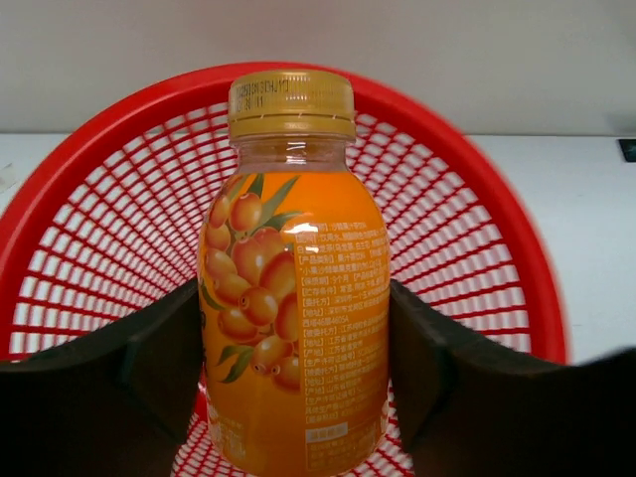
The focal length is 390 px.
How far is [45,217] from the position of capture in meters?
0.189

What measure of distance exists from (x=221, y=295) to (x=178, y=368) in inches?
0.98

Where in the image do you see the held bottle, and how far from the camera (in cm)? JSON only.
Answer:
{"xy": [298, 229], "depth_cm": 9.8}

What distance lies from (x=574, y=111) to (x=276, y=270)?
0.493 metres

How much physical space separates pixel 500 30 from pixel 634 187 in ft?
0.972

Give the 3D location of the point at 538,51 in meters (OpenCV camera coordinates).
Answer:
(0.211, -0.177, 0.357)

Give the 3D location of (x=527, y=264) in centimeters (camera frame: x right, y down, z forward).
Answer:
(12.1, 1.3, 21.6)

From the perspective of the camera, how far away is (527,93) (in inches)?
16.19

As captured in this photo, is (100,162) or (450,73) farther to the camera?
(450,73)

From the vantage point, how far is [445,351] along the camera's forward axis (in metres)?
0.077

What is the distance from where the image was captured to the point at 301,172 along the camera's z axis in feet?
0.347

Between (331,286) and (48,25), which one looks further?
(48,25)

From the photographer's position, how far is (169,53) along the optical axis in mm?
340

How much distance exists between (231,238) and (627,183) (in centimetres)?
55.8

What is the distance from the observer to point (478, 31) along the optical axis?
0.333 m

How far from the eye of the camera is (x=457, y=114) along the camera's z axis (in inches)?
17.22

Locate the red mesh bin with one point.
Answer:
(467, 199)

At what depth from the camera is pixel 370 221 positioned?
108 mm

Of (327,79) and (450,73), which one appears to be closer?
(327,79)
